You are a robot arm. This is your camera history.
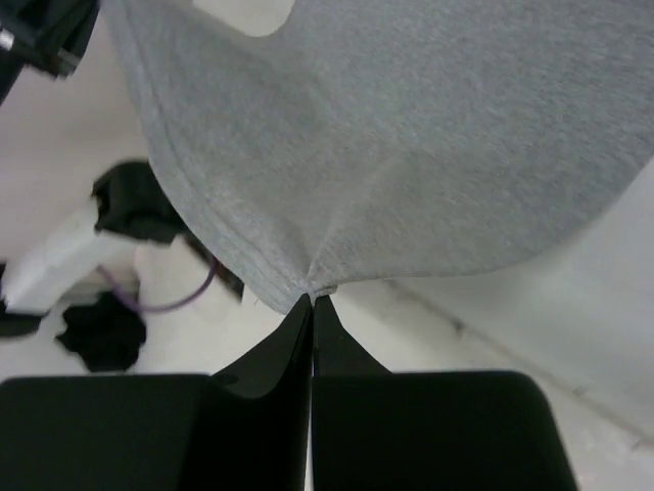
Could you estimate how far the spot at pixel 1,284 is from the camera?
It's about 493 mm away.
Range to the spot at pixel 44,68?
The camera is 300 mm from the spot at pixel 44,68.
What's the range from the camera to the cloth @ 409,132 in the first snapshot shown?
Somewhere near 281 mm.
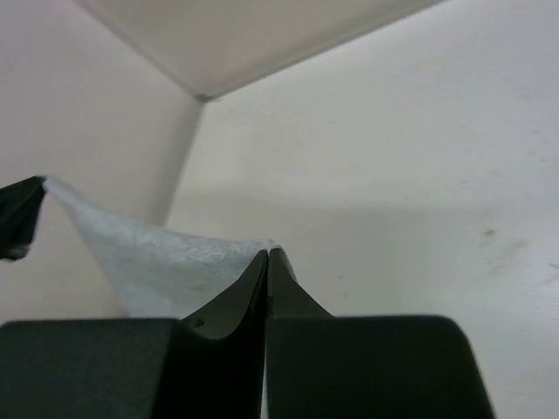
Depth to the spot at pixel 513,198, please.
It's roughly 400 mm from the lens.
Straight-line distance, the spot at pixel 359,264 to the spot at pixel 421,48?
Around 385 mm, point to point.
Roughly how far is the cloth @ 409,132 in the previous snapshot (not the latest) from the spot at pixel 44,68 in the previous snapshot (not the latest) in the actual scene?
That's roughly 277 mm.
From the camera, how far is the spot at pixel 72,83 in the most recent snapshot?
Roughly 781 mm from the viewpoint.
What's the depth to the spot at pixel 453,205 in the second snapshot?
440 mm.
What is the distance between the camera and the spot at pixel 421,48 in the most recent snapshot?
Around 577 mm.
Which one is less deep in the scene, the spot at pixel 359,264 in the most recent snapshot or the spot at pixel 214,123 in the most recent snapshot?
That would be the spot at pixel 359,264 in the most recent snapshot.
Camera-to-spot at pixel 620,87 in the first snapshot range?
It's about 210 mm away.
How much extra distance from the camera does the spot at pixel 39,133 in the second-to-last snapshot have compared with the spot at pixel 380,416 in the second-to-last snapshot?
Around 592 mm, I think.
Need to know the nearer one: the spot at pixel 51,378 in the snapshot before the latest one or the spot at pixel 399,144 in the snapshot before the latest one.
Going with the spot at pixel 51,378 in the snapshot before the latest one.
